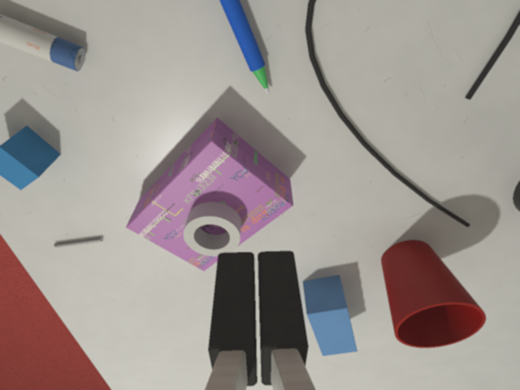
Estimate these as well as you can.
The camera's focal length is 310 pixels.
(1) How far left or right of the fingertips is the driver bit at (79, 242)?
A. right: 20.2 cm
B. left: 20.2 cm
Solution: B.
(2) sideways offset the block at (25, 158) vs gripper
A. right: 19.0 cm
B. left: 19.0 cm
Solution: B.
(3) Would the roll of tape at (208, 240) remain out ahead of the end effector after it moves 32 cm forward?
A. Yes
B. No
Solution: B.
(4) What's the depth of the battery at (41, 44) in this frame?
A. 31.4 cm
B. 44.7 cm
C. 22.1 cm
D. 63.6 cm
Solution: C.
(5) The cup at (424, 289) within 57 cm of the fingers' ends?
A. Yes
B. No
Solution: A.
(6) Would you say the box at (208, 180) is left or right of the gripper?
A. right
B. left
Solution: B.
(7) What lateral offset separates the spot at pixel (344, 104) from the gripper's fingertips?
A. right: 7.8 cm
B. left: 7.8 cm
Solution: A.
